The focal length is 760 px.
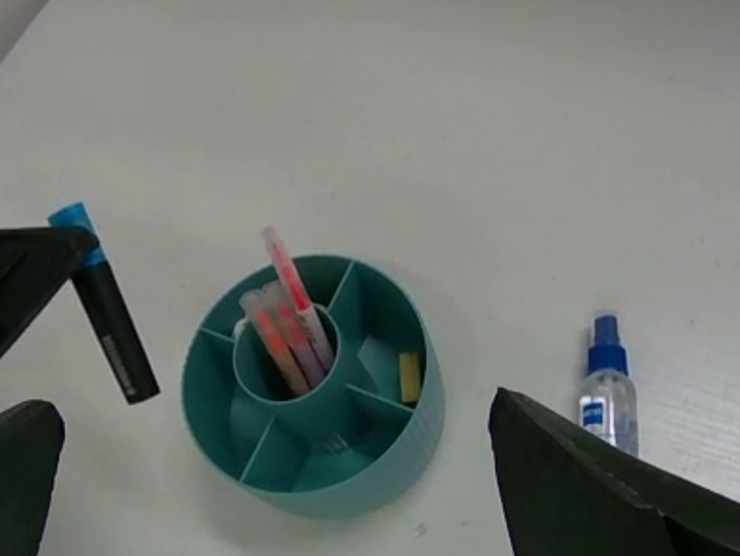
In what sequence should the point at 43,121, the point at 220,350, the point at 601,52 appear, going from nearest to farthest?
the point at 220,350
the point at 601,52
the point at 43,121

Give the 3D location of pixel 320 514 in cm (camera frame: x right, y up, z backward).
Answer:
(-2.9, -13.9, -43.7)

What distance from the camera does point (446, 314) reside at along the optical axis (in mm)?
528

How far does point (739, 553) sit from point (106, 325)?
336 mm

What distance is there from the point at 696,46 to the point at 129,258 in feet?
1.538

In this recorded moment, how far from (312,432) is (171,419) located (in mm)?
155

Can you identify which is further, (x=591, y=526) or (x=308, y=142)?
(x=308, y=142)

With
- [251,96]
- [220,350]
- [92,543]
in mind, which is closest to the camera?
[220,350]

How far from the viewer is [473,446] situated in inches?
18.85

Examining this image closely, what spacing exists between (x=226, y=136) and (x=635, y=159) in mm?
332

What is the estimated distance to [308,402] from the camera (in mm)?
396

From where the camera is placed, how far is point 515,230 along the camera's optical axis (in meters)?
0.548

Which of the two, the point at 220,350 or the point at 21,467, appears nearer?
the point at 21,467

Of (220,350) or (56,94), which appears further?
(56,94)

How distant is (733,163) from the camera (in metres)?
0.533

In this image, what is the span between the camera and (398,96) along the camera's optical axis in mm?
634

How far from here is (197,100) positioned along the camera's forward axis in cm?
69.1

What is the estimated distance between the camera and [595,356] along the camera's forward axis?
46.7 centimetres

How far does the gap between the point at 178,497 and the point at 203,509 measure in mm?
21

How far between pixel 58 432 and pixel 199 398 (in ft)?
1.015

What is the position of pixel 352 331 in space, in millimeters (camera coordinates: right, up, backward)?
(-12, -34, -477)

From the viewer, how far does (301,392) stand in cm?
43.9

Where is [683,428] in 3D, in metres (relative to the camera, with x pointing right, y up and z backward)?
(0.183, -0.089, -0.456)
